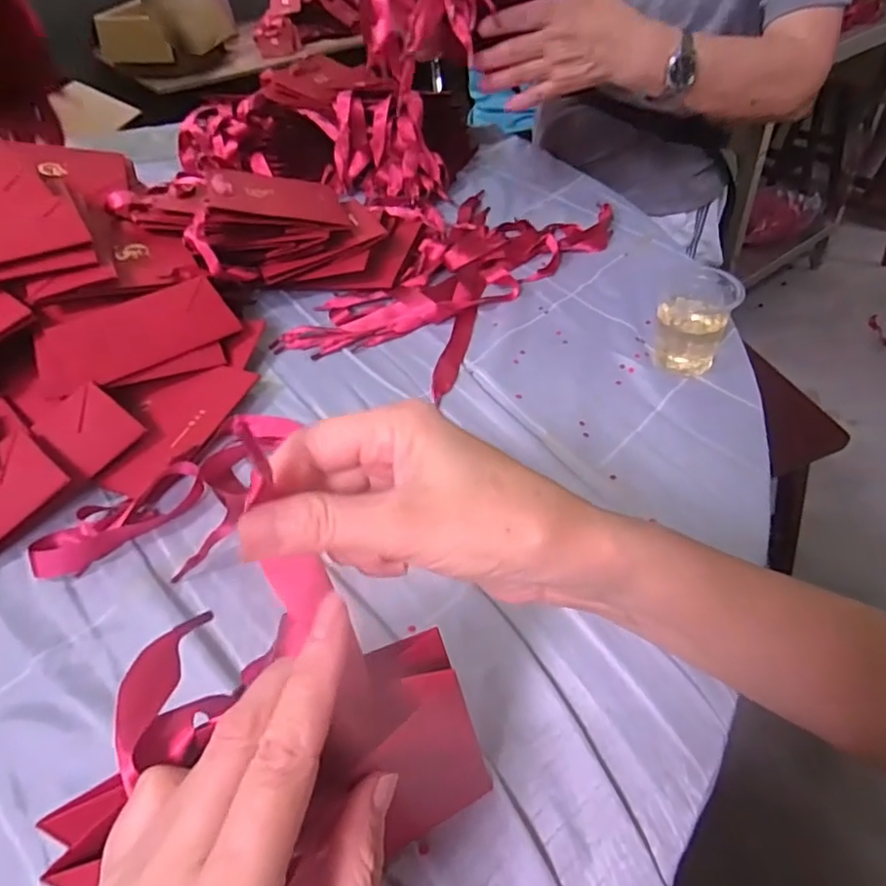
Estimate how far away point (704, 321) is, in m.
0.48
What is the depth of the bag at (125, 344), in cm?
51.8
